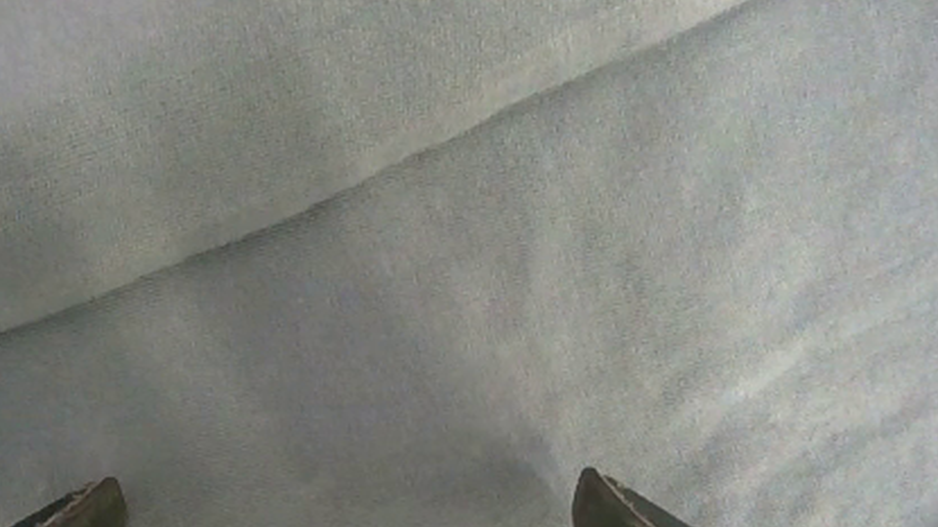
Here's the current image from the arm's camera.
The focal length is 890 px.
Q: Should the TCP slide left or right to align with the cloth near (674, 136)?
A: right
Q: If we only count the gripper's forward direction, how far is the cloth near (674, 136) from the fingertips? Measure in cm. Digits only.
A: 4.9
